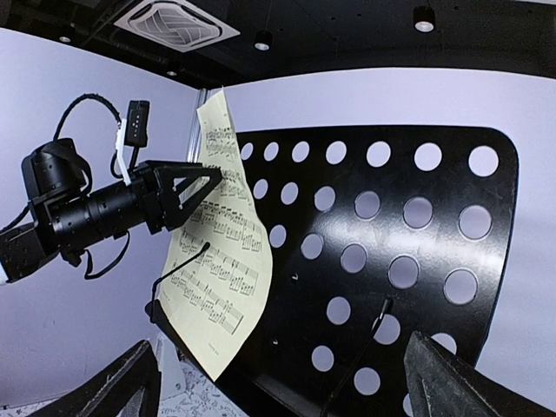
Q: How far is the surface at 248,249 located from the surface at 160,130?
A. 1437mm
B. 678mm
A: B.
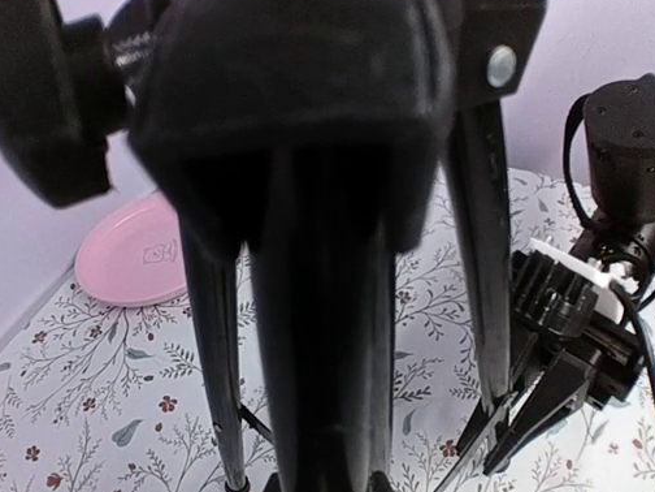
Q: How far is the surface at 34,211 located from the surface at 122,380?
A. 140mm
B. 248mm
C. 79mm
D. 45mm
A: B.
